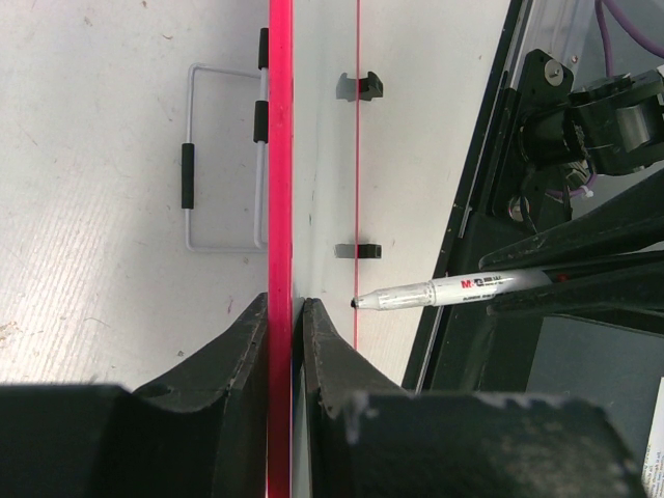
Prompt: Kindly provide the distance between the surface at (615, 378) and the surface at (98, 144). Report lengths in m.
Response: Roughly 0.659 m in a straight line.

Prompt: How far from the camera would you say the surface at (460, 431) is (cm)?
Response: I'd estimate 3.2 cm.

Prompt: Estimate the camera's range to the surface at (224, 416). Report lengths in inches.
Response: It's 2.4 in away.

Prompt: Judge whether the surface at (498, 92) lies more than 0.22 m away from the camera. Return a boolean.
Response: True

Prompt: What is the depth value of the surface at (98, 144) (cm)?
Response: That's 33.2 cm.

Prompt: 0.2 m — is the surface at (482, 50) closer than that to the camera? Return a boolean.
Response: False

